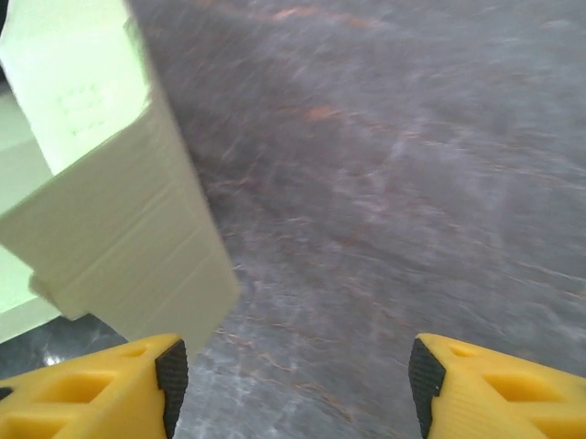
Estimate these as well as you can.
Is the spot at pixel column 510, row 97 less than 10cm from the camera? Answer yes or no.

no

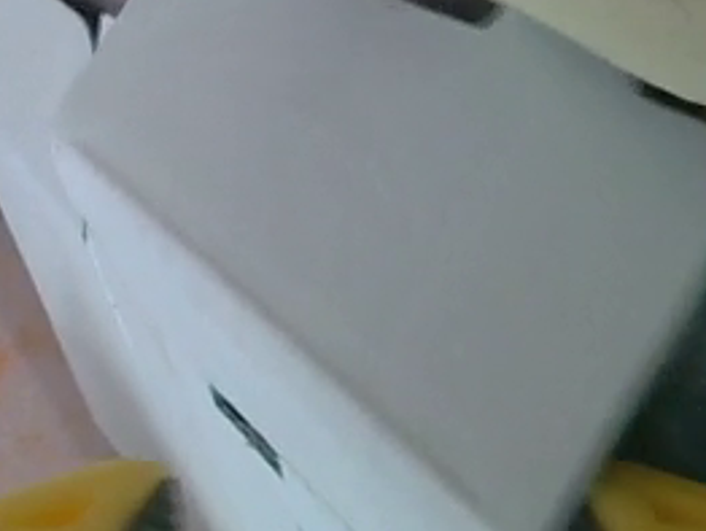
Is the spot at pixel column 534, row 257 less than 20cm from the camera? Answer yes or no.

yes

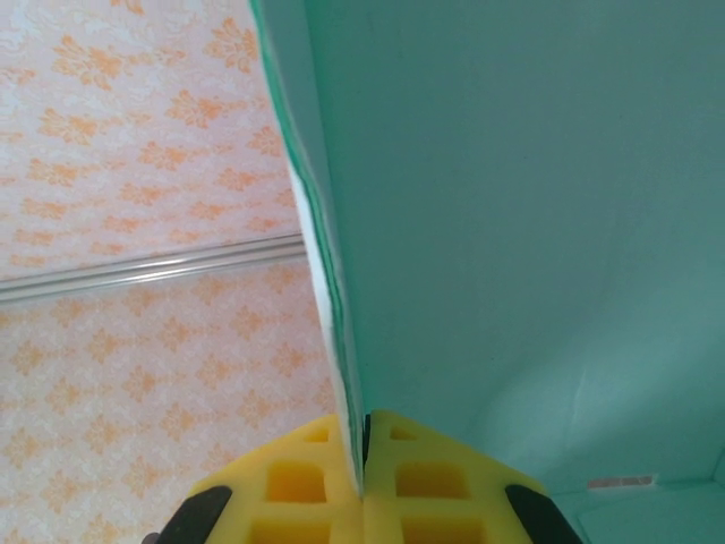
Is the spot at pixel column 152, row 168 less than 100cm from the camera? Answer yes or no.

yes

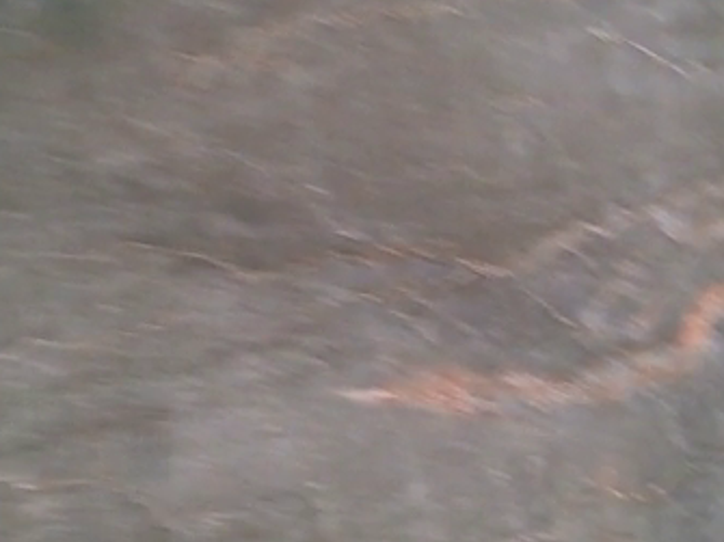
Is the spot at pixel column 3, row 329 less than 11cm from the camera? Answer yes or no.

no

